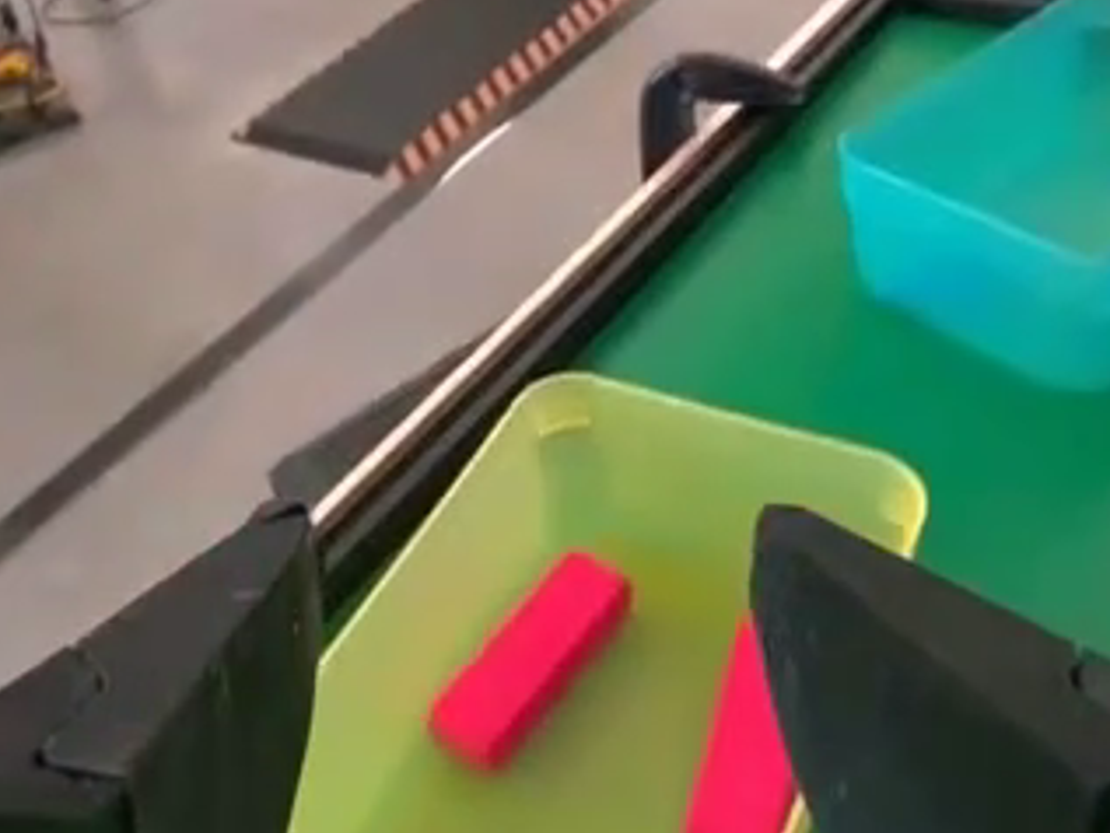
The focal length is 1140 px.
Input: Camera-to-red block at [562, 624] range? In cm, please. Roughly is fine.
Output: Maybe 35 centimetres.
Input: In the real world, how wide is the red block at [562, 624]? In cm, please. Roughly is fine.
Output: About 3 centimetres across.
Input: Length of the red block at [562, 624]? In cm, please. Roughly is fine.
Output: I'd say 8 centimetres.
